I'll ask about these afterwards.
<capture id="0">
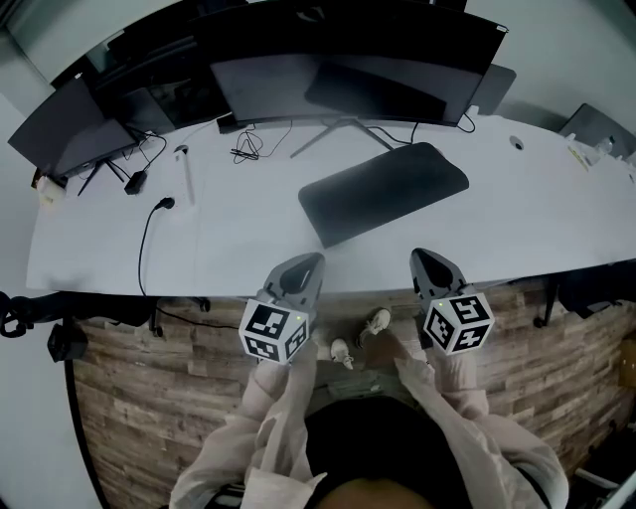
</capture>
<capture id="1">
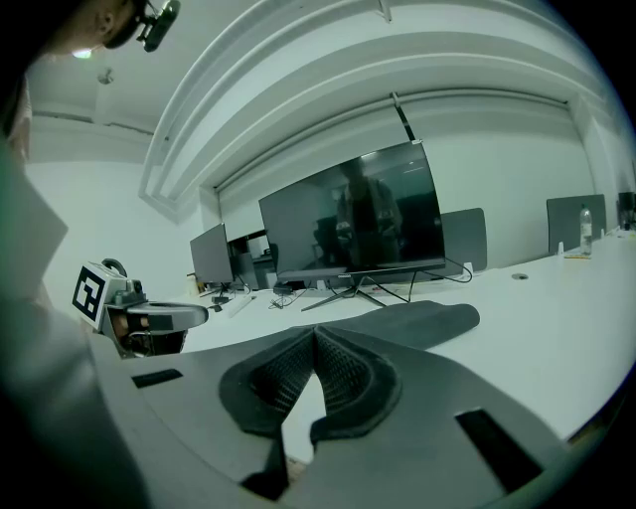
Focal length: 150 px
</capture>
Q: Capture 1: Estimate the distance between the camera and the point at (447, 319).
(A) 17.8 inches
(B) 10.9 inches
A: B
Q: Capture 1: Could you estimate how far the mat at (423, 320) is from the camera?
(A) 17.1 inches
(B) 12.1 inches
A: B
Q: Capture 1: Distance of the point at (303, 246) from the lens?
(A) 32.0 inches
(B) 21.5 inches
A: B
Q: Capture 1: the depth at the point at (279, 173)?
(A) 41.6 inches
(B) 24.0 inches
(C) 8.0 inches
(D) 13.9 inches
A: A
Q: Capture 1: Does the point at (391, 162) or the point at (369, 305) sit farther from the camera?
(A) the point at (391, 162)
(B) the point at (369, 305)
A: B
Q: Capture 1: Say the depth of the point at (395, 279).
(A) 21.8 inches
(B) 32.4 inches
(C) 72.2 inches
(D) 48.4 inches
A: A
